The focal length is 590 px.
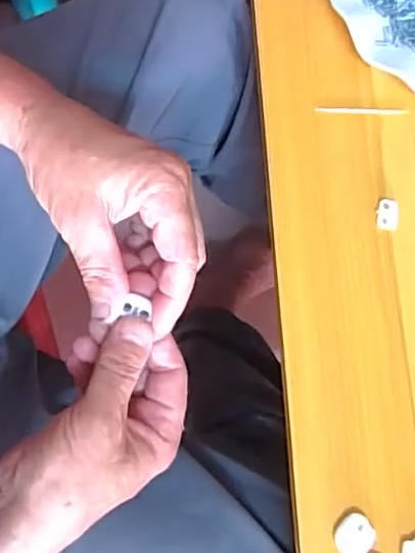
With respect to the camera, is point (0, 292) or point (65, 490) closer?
point (65, 490)

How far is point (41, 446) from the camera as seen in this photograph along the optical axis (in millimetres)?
294

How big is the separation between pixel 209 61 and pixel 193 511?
12.92 inches

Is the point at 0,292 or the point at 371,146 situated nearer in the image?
the point at 371,146

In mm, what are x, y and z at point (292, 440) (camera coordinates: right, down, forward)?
(52, 100, 381)

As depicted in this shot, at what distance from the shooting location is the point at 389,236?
0.39 meters

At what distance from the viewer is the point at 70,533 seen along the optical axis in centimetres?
29.6

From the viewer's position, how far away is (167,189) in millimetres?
299

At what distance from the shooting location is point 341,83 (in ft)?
1.30

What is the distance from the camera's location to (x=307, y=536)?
35.5 cm

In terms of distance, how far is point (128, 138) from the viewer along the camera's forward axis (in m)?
0.30

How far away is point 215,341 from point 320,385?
0.29 m

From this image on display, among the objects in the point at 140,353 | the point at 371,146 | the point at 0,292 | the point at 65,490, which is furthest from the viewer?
the point at 0,292

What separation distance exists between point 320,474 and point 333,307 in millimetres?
103

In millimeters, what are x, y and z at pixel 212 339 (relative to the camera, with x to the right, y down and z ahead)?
(4, 69, 676)

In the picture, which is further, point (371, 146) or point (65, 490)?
point (371, 146)

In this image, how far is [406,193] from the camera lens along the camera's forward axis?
38.9cm

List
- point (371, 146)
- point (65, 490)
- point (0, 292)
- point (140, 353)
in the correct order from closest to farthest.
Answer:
point (65, 490), point (140, 353), point (371, 146), point (0, 292)

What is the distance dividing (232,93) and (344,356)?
0.23 m

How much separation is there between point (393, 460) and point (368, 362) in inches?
2.31

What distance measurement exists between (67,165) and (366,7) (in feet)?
0.78

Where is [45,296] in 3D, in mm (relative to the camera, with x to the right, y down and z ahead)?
(-158, 18, 568)

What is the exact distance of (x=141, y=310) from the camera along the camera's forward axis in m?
0.32
